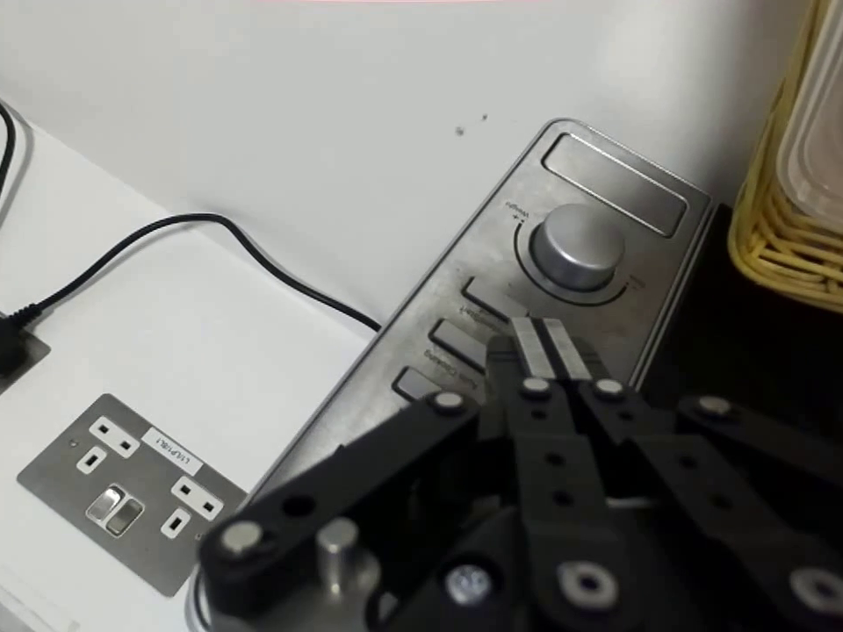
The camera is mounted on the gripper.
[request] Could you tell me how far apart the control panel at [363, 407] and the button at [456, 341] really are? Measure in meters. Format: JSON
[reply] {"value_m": 0.038}
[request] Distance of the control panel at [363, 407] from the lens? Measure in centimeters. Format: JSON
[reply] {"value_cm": 17.6}
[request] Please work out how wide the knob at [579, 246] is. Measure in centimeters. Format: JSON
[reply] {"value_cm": 3.1}
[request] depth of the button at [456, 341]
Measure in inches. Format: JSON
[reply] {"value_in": 7.6}
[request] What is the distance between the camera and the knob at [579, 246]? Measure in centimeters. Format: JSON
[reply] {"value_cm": 21.2}
